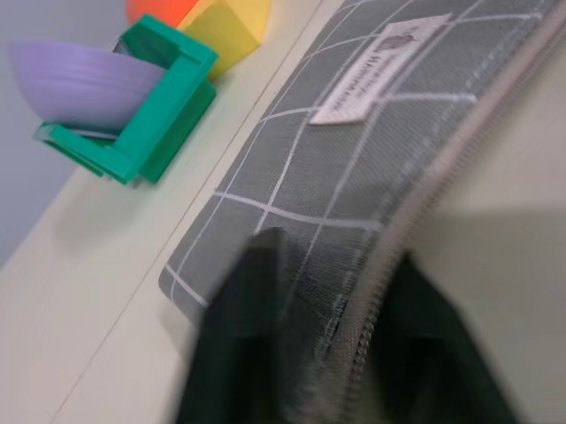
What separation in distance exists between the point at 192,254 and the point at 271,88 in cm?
15.5

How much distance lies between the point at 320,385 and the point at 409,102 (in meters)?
0.075

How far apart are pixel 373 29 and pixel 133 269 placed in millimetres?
206

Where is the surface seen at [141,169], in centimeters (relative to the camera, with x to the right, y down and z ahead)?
(-11.2, -3.4, 27.6)

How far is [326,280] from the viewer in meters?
0.083

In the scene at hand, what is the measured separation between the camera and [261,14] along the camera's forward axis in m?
0.329

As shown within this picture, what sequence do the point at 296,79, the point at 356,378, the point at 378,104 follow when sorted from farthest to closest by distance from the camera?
the point at 296,79 > the point at 378,104 > the point at 356,378

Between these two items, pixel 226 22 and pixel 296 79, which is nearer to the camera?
pixel 296 79

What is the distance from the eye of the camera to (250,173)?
0.145 m

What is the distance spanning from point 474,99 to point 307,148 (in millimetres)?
56

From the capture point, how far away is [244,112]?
264mm

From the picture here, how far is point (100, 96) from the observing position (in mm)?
255

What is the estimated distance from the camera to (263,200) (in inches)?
4.97

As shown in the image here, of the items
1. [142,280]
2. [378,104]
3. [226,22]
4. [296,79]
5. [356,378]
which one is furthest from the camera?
[226,22]

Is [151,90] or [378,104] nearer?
[378,104]

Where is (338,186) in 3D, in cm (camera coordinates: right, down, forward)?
(1.6, -0.7, 10.0)

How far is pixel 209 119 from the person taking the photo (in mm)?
296

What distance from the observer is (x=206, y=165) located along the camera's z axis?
257 millimetres

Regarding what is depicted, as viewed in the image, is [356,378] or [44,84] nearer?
[356,378]

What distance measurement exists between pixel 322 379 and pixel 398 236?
34 mm

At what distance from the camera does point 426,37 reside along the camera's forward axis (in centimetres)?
11.2

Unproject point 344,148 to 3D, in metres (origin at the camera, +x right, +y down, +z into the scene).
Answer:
(0.019, -0.019, 0.108)

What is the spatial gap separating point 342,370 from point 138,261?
20.6 cm
